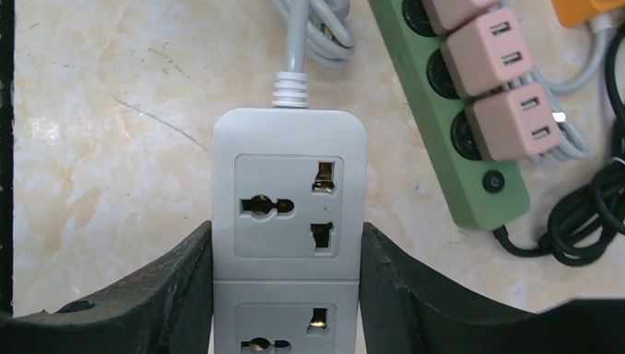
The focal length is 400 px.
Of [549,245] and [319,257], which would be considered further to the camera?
[549,245]

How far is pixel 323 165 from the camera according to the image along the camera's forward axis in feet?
0.404

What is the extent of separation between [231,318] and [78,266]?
6.99 inches

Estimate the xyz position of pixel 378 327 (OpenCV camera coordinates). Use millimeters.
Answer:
(18, 43, 112)

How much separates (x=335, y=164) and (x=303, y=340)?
0.189 ft

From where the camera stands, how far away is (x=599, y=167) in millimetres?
325

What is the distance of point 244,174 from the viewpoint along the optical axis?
0.120 metres

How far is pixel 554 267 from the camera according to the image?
31.5 cm

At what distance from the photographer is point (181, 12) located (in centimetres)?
26.5

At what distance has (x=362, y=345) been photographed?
0.921 ft

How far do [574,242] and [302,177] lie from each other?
27.0 centimetres

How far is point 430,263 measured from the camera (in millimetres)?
295

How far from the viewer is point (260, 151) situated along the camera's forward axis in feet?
0.391

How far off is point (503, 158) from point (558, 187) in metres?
0.105

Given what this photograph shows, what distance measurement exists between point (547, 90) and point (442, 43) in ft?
0.293

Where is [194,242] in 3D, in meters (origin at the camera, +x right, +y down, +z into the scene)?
(-0.035, 0.019, 0.118)

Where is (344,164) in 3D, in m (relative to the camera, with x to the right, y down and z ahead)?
(0.010, -0.004, 0.121)

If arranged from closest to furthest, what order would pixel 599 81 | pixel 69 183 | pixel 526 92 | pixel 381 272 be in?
pixel 381 272, pixel 526 92, pixel 69 183, pixel 599 81

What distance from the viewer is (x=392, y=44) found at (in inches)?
11.08

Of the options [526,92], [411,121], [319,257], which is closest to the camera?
[319,257]

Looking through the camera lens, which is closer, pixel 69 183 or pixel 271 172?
pixel 271 172

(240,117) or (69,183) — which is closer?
(240,117)

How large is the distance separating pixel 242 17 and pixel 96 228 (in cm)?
17.1
